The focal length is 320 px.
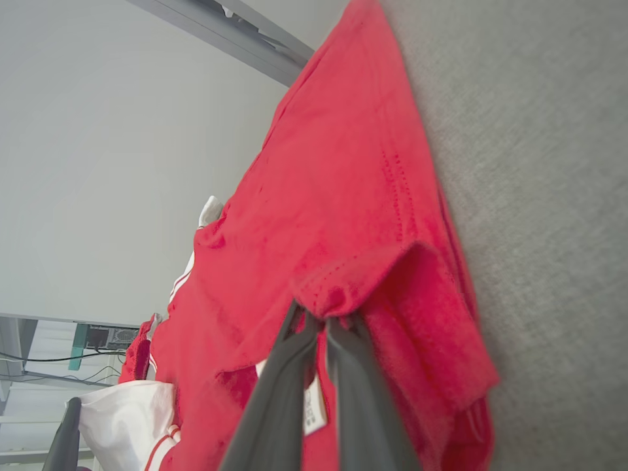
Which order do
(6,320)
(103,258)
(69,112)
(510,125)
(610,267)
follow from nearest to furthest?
(610,267)
(510,125)
(69,112)
(103,258)
(6,320)

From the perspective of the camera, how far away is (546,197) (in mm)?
80

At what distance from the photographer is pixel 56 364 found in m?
1.33

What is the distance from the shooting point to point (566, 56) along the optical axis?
86 millimetres

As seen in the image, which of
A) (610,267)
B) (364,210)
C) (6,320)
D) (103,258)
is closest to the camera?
(610,267)

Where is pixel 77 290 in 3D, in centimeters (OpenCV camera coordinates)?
(-63.2, 14.6, 85.3)

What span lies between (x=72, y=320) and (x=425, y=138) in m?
1.16

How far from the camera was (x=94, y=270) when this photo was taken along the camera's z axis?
807 mm

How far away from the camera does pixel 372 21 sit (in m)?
0.17

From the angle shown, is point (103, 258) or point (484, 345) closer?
point (484, 345)

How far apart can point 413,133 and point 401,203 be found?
0.091ft

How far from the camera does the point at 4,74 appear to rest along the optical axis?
470 millimetres

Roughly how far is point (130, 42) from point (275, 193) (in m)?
0.43

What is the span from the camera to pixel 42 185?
24.11 inches

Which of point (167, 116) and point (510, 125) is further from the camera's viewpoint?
point (167, 116)

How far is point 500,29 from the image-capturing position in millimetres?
107

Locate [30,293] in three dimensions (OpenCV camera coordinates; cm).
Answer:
(-73.9, 15.0, 82.3)

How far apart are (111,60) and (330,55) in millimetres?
449

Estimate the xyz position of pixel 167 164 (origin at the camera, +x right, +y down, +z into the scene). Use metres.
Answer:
(-0.277, -0.134, 0.627)

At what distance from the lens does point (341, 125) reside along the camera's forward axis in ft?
0.53

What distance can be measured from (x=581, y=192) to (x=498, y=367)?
46mm

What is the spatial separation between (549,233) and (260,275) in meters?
0.15

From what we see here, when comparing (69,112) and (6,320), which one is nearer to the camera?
(69,112)
